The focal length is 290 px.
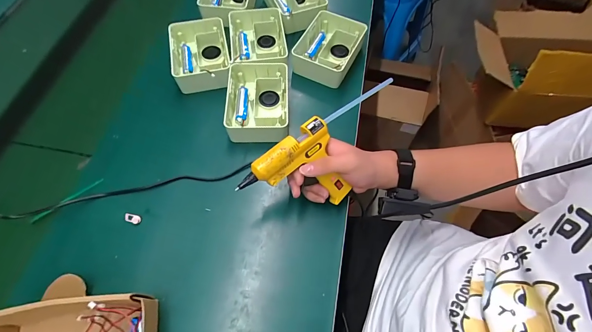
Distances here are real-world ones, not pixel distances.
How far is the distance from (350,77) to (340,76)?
62mm

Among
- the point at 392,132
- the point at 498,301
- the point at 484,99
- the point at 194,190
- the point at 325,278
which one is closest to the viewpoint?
the point at 498,301

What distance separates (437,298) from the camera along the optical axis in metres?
0.384

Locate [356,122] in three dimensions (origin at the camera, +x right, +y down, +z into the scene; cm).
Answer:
(9.2, -6.6, 44.6)

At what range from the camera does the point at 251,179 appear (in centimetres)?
36.9

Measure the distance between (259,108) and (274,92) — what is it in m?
0.046

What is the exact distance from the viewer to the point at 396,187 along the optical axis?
0.435 m

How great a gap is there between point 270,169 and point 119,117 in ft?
1.109

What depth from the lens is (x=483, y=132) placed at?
3.638 feet

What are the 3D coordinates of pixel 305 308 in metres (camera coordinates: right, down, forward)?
(0.013, 0.197, 0.403)

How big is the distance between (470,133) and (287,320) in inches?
40.75

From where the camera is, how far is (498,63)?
963mm

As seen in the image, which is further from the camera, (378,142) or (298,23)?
(378,142)

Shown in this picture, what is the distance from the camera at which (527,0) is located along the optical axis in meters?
1.327

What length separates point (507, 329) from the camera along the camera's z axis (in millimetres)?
285

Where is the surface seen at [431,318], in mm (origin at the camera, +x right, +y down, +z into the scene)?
(170, 191, 367)

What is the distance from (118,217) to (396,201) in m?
0.424

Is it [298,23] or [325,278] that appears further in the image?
[298,23]

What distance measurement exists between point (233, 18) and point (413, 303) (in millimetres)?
602

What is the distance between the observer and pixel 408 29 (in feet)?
4.904

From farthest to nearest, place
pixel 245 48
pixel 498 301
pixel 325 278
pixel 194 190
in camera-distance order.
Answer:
pixel 245 48 > pixel 194 190 > pixel 325 278 > pixel 498 301

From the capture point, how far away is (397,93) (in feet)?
3.569

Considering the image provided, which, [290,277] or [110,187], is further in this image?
[110,187]
